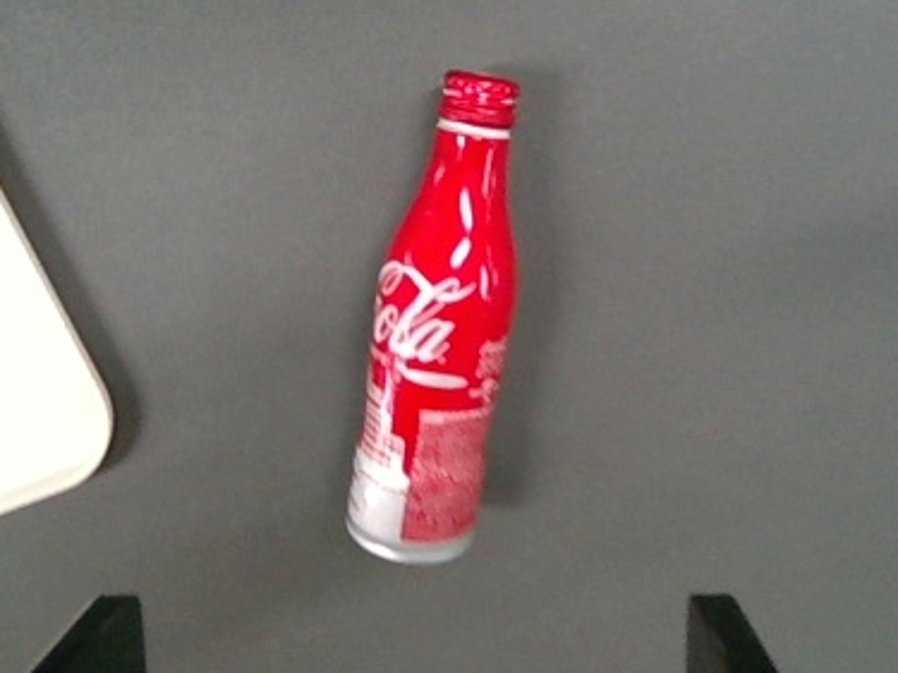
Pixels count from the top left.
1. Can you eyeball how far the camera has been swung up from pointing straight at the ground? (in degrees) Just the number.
17
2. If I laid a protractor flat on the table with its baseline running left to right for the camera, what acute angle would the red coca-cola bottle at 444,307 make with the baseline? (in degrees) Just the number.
82
